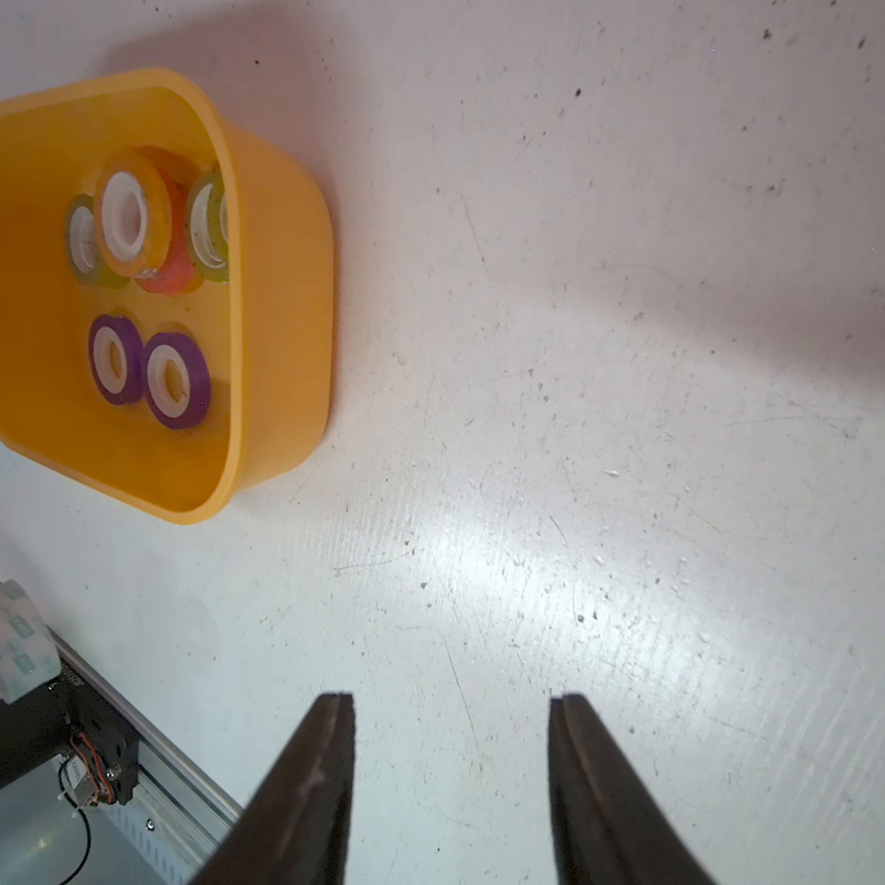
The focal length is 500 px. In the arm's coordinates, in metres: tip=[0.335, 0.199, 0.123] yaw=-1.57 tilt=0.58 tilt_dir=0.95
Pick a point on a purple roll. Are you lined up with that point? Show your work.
Purple roll: at (176, 370)
Spot straight below the gripper: (603, 544)
Gap right in the image ≈ -0.255 m
Gap up in the image ≈ 0.060 m
Image right, in the arm's axes = (cos(yaw), sin(yaw)) = (cos(-1.57), sin(-1.57)) = (0.001, -1.000)
Image up, in the arm's axes = (-sin(yaw), cos(yaw)) = (1.000, 0.001)
Move = gap right * image right + gap up * image up = -0.255 * (0.001, -1.000) + 0.060 * (1.000, 0.001) = (0.060, 0.255) m
Goal = tip + move = (0.335, 0.199) + (0.060, 0.255) = (0.395, 0.454) m
Distance to move = sqrt(0.060^2 + 0.255^2) = 0.262 m
Lined up (within 0.02 m)? 0.262 >= 0.02, so no
